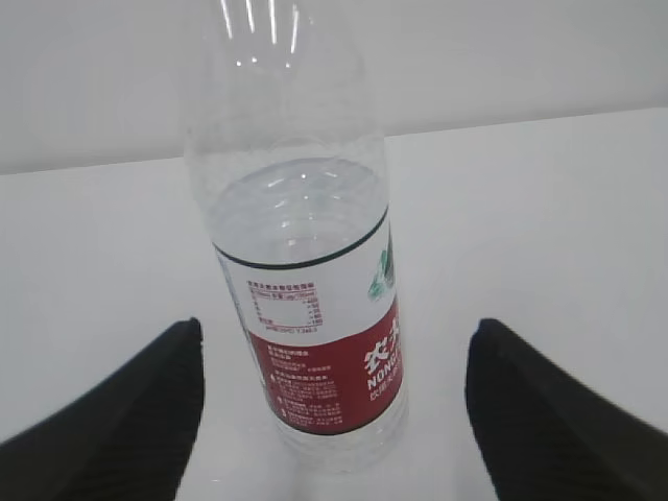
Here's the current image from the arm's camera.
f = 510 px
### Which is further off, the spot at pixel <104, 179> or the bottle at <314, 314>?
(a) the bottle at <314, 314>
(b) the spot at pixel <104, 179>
b

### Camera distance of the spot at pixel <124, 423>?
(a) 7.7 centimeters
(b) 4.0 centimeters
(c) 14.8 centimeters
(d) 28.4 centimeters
a

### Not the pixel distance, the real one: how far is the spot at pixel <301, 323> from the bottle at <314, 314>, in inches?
0.2 inches

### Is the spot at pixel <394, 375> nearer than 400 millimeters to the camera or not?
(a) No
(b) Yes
b

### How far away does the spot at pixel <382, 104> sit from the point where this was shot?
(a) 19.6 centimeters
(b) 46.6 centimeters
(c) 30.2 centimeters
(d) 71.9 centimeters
b

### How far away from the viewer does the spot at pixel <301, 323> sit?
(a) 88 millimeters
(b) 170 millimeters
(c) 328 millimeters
b

